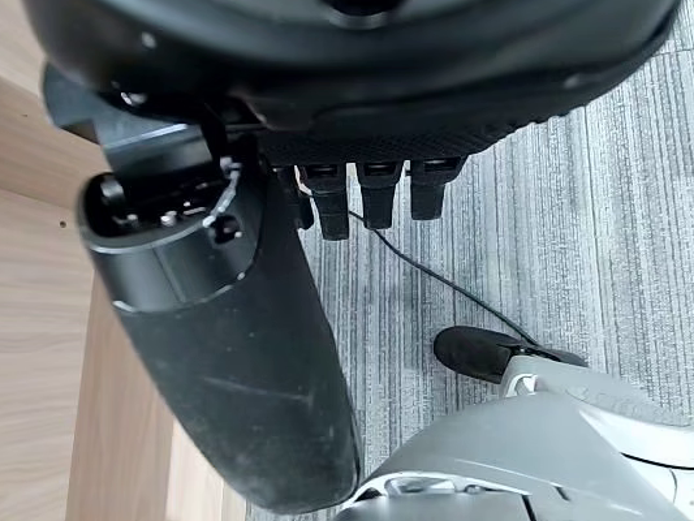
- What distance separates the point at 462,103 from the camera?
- 61 mm
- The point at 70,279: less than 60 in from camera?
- yep
